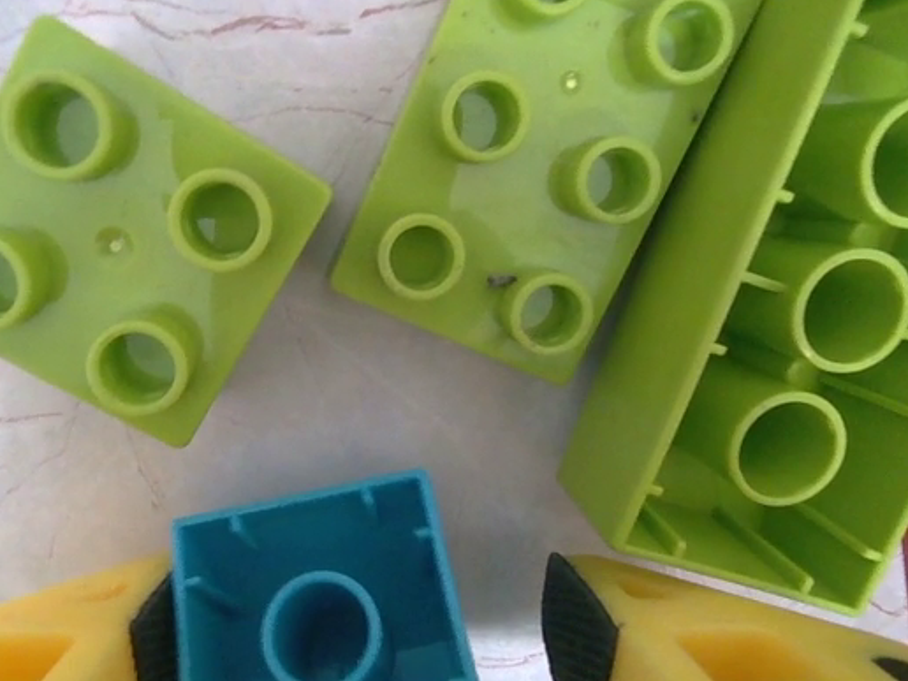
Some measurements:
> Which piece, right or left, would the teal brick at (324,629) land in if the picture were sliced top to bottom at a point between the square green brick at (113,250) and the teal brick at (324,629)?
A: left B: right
B
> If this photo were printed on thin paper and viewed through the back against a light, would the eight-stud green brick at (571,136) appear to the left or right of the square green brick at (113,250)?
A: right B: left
B
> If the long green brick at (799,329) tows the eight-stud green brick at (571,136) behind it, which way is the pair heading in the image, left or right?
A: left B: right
B
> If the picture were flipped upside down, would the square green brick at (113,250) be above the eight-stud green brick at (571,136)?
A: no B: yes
B
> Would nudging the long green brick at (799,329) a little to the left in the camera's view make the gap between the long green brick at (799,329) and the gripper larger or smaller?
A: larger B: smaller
B
